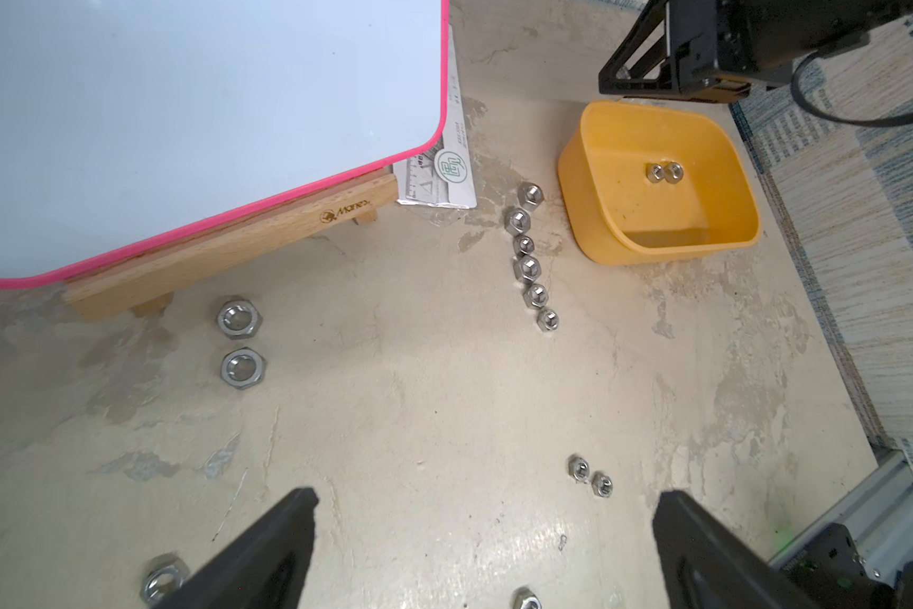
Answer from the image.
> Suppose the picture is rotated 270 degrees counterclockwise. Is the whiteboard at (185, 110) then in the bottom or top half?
top
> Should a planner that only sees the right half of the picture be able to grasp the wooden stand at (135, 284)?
no
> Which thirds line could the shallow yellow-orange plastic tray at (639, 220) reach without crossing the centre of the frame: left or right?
right
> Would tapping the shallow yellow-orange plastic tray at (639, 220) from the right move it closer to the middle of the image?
yes
